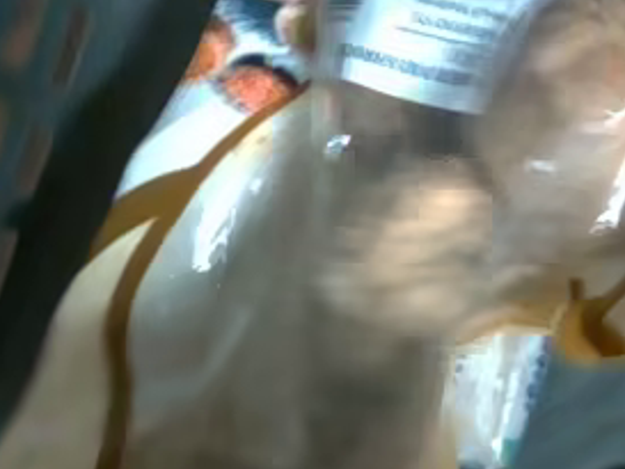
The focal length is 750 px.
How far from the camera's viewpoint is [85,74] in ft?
0.753

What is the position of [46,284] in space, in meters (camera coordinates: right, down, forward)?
(-0.088, 0.017, 0.241)

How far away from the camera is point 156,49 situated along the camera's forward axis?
24.1cm

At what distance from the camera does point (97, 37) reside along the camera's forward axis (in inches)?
9.04

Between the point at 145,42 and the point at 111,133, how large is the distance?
3.2 cm

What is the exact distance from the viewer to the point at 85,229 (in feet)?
0.793

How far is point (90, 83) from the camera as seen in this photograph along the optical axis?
23.3 cm

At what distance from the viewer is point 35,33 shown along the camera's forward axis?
0.672ft

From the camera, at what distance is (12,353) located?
24.1 centimetres

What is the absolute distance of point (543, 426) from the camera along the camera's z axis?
220 mm

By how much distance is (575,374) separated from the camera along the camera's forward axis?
0.219 meters

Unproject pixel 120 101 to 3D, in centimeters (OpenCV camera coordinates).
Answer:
(-6.3, -4.3, 24.1)

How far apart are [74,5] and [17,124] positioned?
3.9 centimetres

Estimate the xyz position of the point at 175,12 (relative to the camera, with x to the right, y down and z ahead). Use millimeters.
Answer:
(-45, -72, 240)

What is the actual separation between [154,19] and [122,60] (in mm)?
17
